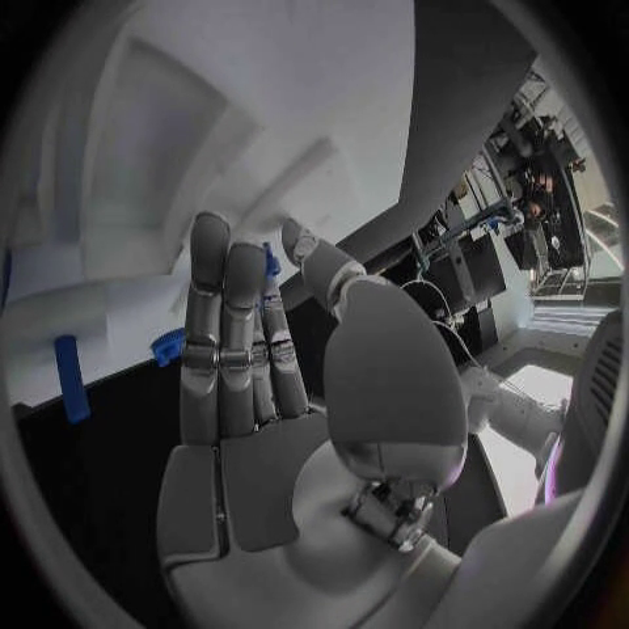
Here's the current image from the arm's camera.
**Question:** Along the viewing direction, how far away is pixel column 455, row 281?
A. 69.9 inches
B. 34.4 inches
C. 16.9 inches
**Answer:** B.

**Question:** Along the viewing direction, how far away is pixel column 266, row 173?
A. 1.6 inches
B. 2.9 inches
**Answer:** B.

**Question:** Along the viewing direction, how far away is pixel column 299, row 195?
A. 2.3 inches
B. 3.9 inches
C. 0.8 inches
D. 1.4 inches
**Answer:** B.

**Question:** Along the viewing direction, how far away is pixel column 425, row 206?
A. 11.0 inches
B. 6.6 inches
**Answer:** A.

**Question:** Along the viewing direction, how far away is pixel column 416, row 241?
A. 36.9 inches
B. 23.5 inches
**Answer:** A.

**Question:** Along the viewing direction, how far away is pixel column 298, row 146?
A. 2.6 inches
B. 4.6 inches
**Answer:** A.

